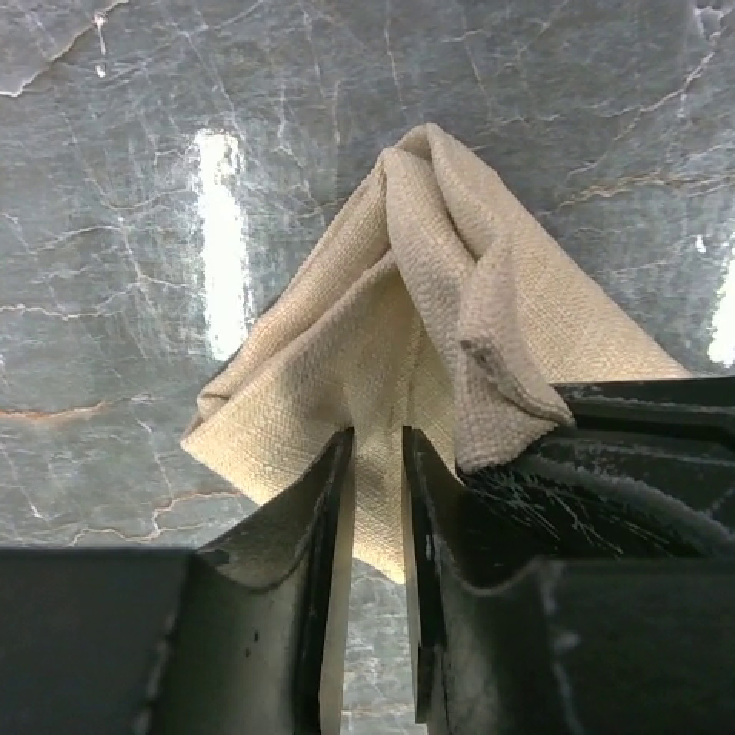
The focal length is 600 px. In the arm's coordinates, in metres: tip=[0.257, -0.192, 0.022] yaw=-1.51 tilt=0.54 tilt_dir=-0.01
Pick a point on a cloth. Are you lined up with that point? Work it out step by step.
Cloth: pixel (434, 314)
Going straight down, the gripper lands at: (377, 446)
Offset right in the image ≈ 0.008 m
Offset up in the image ≈ 0.046 m
Image right, in the arm's axes = (cos(yaw), sin(yaw)) = (cos(-1.51), sin(-1.51)) = (0.061, -0.998)
Image up, in the arm's axes = (-sin(yaw), cos(yaw)) = (0.998, 0.061)
Move = offset right × image right + offset up × image up = 0.008 × (0.061, -0.998) + 0.046 × (0.998, 0.061) = (0.046, -0.005) m
Target = tip + move = (0.257, -0.192) + (0.046, -0.005) = (0.303, -0.197) m
Length of the move = √(0.046² + (-0.005)²) = 0.046 m
Lined up (within 0.02 m)? 0.046 ≥ 0.02, so no
